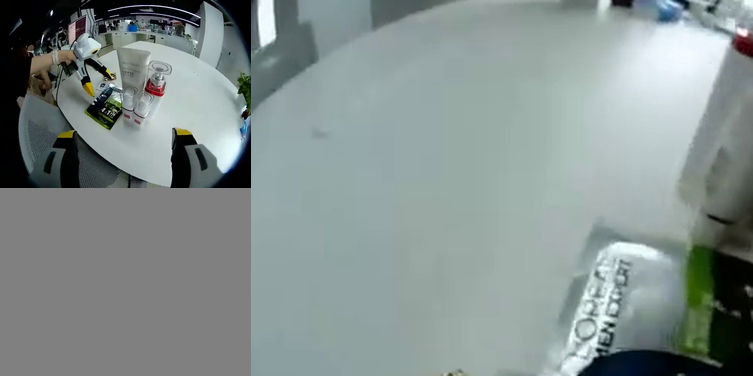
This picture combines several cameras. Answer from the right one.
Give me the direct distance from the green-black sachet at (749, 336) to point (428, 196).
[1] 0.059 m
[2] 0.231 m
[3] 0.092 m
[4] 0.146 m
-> 2
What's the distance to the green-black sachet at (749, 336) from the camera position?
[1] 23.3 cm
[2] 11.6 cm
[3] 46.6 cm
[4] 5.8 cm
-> 2
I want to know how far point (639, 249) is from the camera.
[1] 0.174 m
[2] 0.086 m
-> 1
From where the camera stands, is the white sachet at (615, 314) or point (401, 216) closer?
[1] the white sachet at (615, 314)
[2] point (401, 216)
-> 1
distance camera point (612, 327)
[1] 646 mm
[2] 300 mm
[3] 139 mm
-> 3
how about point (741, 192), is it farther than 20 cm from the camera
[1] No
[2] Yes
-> 1
